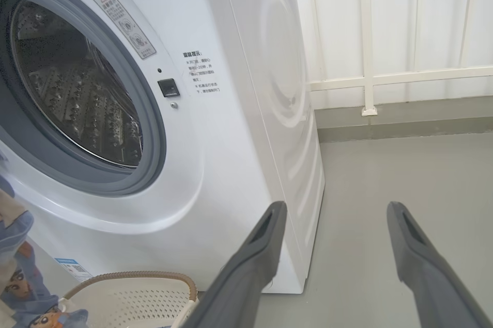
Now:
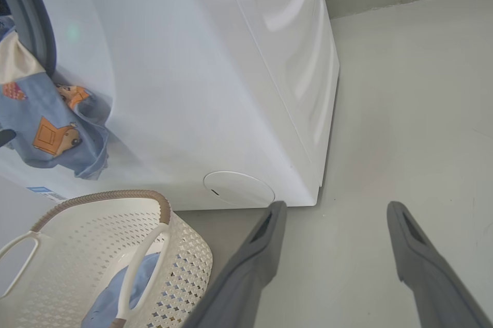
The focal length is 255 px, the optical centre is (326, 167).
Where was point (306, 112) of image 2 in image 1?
[302, 223]
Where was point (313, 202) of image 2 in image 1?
[300, 289]
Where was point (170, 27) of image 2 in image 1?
[245, 185]
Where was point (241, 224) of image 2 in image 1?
hidden
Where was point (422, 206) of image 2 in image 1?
[380, 299]
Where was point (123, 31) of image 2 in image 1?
[217, 182]
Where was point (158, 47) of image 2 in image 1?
[233, 191]
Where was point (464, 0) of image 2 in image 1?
[416, 142]
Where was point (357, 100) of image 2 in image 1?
[336, 210]
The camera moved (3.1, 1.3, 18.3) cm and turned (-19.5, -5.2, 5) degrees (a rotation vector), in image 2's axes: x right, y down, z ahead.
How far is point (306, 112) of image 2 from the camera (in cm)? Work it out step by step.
Same point in image 1: (302, 223)
Lens distortion: small
With the camera's turn undone = (302, 223) rotated by (19.5, 5.2, -5) degrees = (327, 136)
Shift in y = 136 − 112 = 24 px
Pixels from centre = 136 − 167 = -31 px
Depth = (focal length × move down − pixels from centre × move ahead) ÷ shift = (255 × 1.3 − (-31) × 18.3) ÷ 24 = (331.5 − (-567.3)) ÷ 24 = 898.8 ÷ 24 = 37.4 cm
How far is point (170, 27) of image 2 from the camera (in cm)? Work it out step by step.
Same point in image 1: (245, 185)
Lens distortion: small
With the camera's turn undone = (245, 185) rotated by (19.5, 5.2, -5) degrees = (266, 103)
Shift in x = 266 − 170 = 96 px
Pixels from centre = 266 − 326 = -60 px
Depth = (focal length × move right − pixels from centre × move ahead) ÷ shift = (255 × 3.1 − (-60) × 18.3) ÷ 96 = (790.5 − (-1098)) ÷ 96 = 1888.5 ÷ 96 = 19.7 cm
